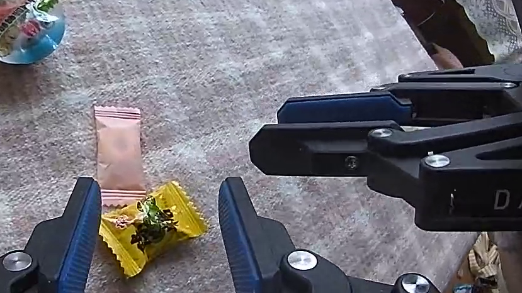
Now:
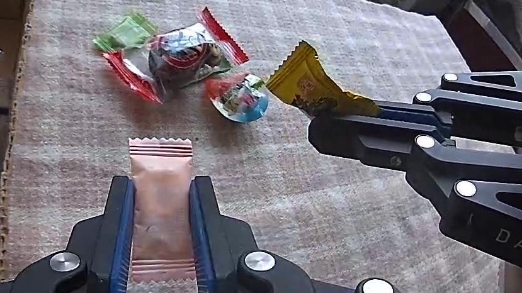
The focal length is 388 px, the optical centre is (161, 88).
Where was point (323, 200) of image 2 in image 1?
[170, 164]
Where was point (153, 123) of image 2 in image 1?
out of view
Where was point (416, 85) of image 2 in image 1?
out of view
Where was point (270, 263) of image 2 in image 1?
on the gripper
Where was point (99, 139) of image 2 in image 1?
out of view
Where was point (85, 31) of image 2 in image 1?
out of view
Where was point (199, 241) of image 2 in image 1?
on the gripper
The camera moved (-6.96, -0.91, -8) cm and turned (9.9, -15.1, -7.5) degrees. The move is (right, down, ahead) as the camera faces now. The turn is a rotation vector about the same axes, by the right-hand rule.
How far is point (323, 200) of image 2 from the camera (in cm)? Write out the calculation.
In image 1: (170, 164)
Lens distortion: too large to triangulate
Estimated depth ~ 24.7 cm
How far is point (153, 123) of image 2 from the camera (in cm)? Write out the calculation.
In image 1: out of view, so can't triangulate
Estimated depth ~ 25.0 cm
